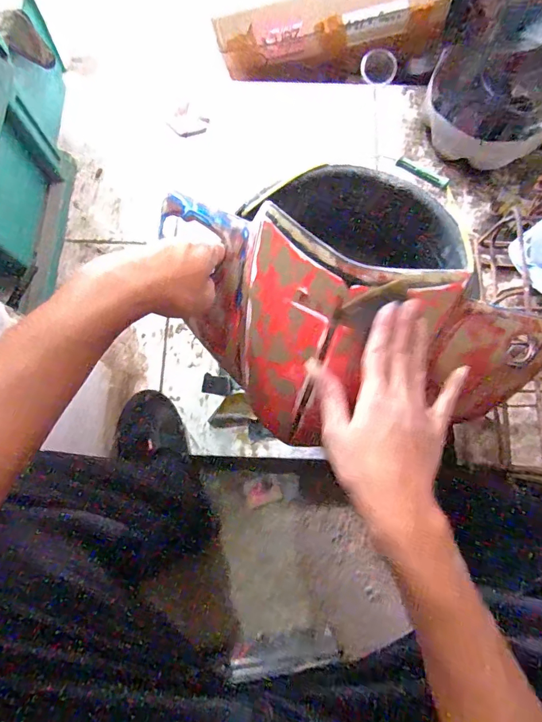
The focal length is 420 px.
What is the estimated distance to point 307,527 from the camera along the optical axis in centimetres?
73.9

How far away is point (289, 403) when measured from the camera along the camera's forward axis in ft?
1.360

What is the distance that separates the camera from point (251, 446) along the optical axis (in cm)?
73.4

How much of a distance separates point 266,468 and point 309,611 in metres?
0.244

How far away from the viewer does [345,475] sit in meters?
0.315

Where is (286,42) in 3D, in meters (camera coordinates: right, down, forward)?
(0.032, -0.665, 0.872)

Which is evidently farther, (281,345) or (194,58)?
(194,58)

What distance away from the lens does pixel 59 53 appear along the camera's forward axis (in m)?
0.860

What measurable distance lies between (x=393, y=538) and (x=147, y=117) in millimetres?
957

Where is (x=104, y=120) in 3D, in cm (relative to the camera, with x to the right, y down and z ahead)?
(-35.5, -51.3, 89.3)

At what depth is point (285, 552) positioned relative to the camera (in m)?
0.735

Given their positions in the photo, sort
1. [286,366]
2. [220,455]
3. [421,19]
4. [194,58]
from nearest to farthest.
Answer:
[286,366]
[220,455]
[421,19]
[194,58]

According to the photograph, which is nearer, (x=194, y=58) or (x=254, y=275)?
(x=254, y=275)

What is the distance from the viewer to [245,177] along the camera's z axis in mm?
879

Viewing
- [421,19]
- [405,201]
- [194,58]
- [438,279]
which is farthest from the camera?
[194,58]

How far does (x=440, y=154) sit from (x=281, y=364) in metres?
0.704

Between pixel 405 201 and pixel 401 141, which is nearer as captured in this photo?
pixel 405 201

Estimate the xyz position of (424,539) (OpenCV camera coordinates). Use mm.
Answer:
(104, 122, 285)

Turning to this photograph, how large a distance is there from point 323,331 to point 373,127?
715mm

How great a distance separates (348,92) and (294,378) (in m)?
0.809

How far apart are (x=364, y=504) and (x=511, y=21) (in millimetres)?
1040

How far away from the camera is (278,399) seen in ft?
1.373

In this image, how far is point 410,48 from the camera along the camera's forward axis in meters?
0.873
